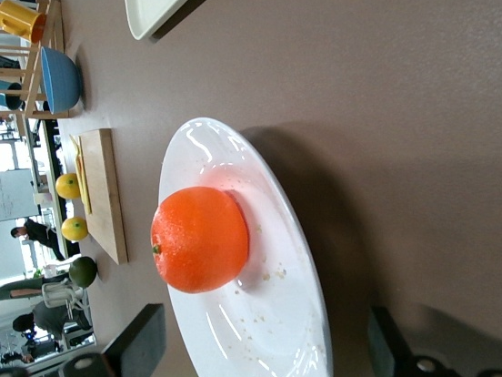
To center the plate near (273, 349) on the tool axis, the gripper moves 0.2 cm to the left and 6.0 cm down.
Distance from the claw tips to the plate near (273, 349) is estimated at 9.2 cm.
